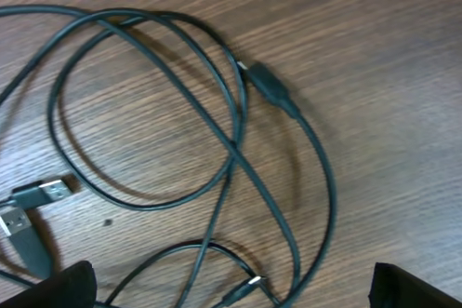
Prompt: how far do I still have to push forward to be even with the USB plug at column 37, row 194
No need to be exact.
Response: 0.07 m

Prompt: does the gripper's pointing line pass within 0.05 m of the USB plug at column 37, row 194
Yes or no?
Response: no

